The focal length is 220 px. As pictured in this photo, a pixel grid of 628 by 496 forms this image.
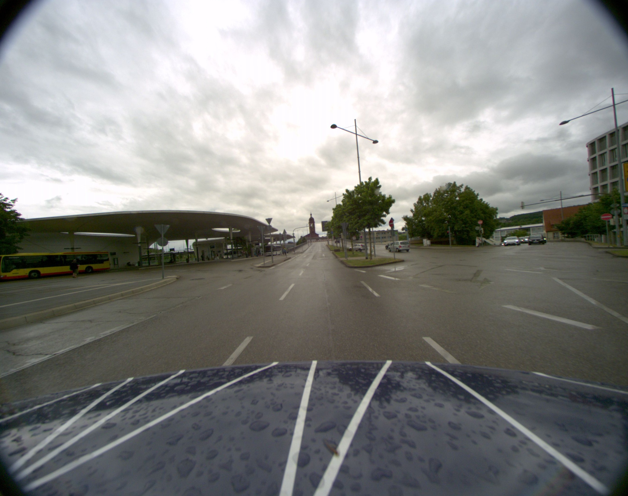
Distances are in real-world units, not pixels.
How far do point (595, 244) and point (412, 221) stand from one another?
26716 mm

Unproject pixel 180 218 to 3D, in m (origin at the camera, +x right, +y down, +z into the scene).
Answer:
(-19.50, -4.70, 31.99)

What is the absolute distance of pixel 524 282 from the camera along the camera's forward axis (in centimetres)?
791

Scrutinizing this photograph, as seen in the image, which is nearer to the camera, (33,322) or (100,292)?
(33,322)

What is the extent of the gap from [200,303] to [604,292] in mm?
12084

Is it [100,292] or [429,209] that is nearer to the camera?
[100,292]

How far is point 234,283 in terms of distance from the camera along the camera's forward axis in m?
11.6

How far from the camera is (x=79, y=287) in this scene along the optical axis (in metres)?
14.0

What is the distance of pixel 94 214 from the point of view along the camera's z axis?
2814 cm

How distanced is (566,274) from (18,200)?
4884 centimetres

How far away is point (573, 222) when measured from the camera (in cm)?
3874

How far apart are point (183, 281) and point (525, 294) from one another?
51.7ft

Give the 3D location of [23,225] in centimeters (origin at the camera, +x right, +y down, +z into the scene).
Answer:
(-3563, -307, 2690)

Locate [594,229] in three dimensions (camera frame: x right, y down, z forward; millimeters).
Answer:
(41606, -3063, 32862)

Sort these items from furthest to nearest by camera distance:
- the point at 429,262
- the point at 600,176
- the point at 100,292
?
the point at 600,176 → the point at 429,262 → the point at 100,292

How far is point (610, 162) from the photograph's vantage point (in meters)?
49.3

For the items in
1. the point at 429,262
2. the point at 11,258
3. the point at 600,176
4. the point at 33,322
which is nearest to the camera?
the point at 33,322

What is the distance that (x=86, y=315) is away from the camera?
6609mm

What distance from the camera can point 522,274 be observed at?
9420 mm

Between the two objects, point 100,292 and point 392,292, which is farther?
point 100,292

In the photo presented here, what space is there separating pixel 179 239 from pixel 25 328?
216 feet

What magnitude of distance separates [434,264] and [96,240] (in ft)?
208

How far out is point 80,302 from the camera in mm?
7722
